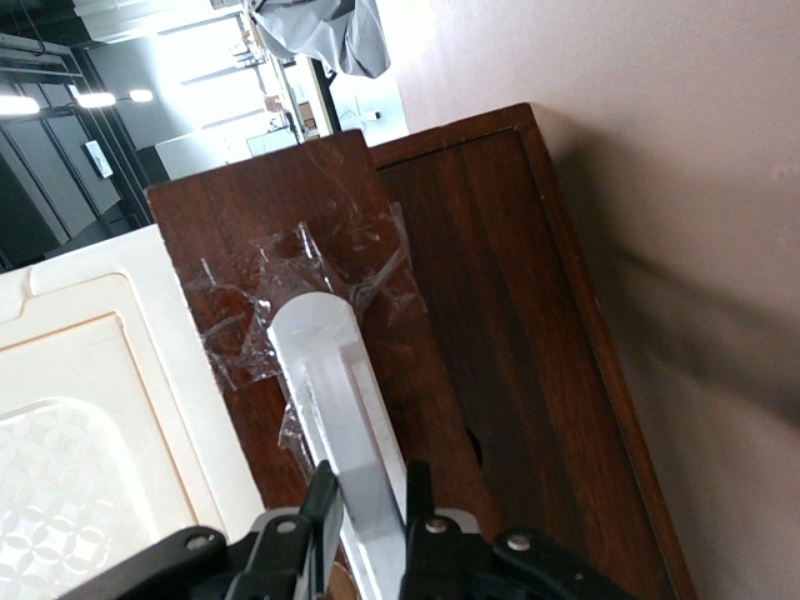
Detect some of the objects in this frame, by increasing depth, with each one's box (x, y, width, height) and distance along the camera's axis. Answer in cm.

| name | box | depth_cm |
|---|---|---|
| clear plastic tape | [188, 204, 237, 271] | 17.5 |
| white plastic panel | [0, 228, 262, 371] | 25.1 |
| dark brown wooden cabinet | [149, 105, 546, 494] | 28.2 |
| gray fabric | [254, 0, 136, 78] | 96.6 |

